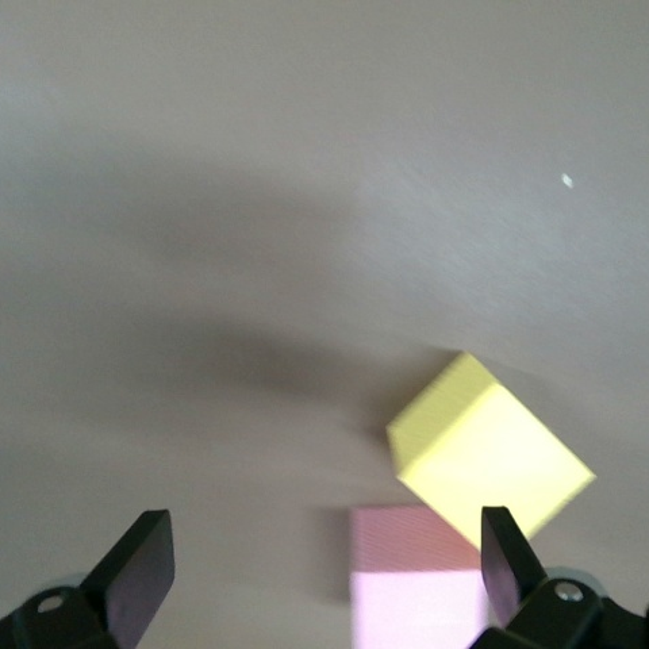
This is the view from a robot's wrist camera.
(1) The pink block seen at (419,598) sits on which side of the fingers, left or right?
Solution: right
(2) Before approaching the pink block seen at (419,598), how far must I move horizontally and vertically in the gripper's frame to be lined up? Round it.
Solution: right by 4 centimeters, down by 8 centimeters
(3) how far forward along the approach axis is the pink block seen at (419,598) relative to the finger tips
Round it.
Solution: approx. 7 centimeters
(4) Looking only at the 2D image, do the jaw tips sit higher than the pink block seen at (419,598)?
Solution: yes
